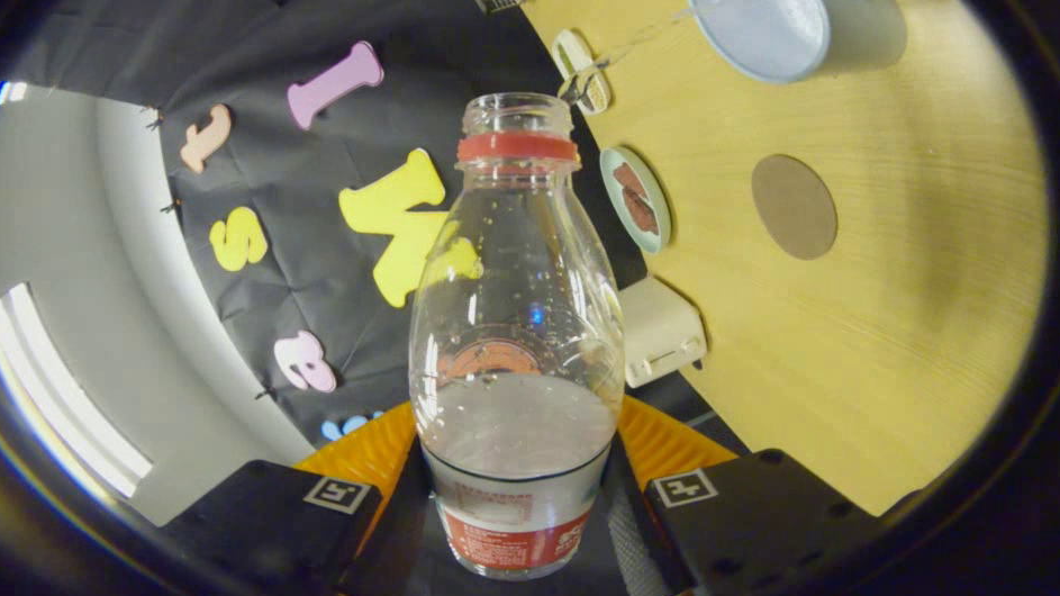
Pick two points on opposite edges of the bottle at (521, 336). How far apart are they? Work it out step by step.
Real size ≈ 5.5 cm
Edges: (410, 336), (621, 336)
Size in the image = 621 - 410 = 211 px
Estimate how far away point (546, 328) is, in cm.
8.3
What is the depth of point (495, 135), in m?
0.090
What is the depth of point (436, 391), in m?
0.086
